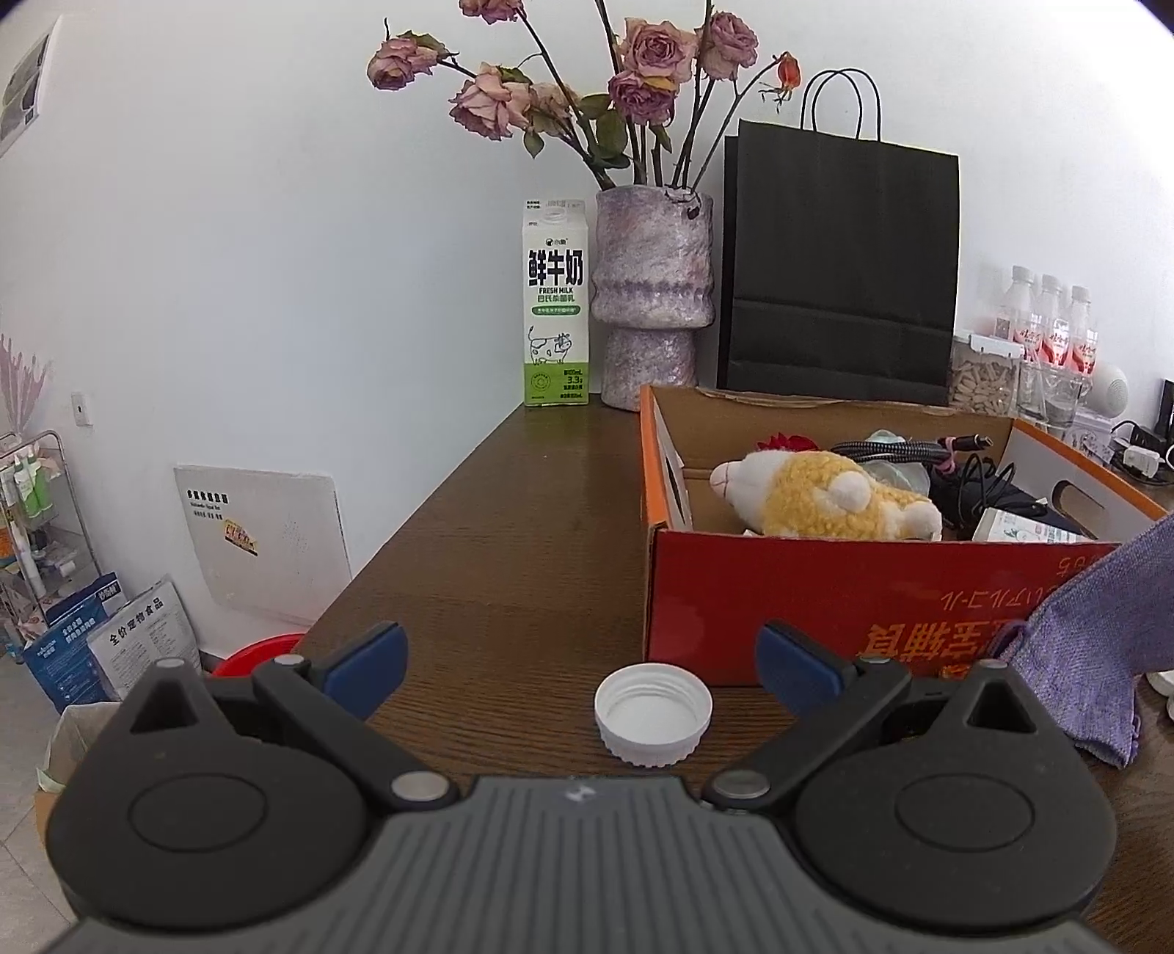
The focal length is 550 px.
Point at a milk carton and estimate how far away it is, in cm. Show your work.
Position in the image: (556, 286)
Edges: (524, 302), (588, 302)
Size in pixels = 588 - 524 = 64 px
Real size ≈ 7.1 cm
Distance = focal length × real size / size in pixels = 550 × 7.1 / 64 = 61.0 cm
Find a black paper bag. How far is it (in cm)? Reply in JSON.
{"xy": [841, 243], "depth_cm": 48.9}
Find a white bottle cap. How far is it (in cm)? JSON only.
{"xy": [654, 710], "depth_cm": 18.3}
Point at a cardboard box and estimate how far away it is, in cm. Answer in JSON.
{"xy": [923, 604], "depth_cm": 18.3}
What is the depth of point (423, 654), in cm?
23.2
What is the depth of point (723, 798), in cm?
5.7
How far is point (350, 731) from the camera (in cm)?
7.0
